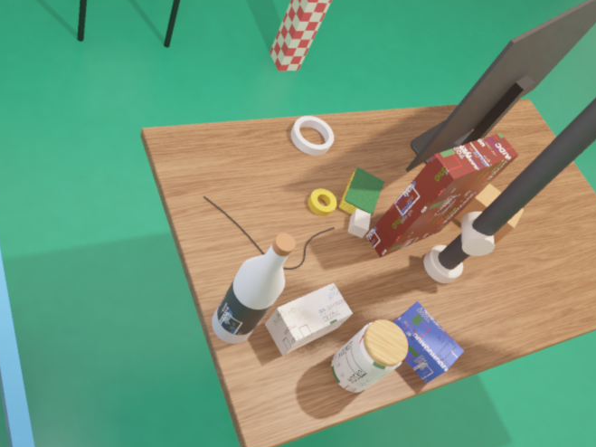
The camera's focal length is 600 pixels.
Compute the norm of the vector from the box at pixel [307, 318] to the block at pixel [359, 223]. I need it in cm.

It comes to 29.8 cm.

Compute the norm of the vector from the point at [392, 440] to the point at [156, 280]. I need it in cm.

It comes to 99.5 cm.

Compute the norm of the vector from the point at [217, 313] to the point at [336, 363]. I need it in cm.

It comes to 23.6 cm.

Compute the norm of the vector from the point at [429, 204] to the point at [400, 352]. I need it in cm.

It comes to 29.1 cm.

